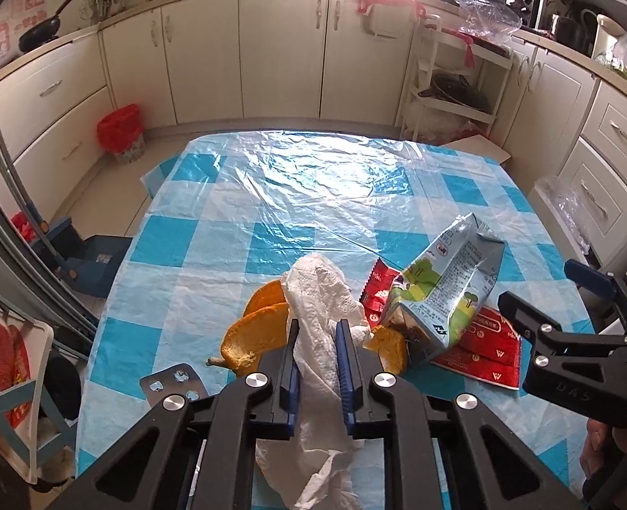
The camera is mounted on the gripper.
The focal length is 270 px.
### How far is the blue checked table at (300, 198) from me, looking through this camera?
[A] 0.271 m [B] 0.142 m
[A] 0.271 m

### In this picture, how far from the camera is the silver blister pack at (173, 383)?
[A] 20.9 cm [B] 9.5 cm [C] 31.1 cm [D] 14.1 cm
[D] 14.1 cm

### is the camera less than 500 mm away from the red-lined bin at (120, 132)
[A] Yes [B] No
[B] No

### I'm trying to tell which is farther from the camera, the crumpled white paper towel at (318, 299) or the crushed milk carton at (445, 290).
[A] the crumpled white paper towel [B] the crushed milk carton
[B] the crushed milk carton

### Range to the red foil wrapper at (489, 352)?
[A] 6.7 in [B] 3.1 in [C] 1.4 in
[A] 6.7 in

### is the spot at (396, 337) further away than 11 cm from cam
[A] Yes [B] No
[A] Yes

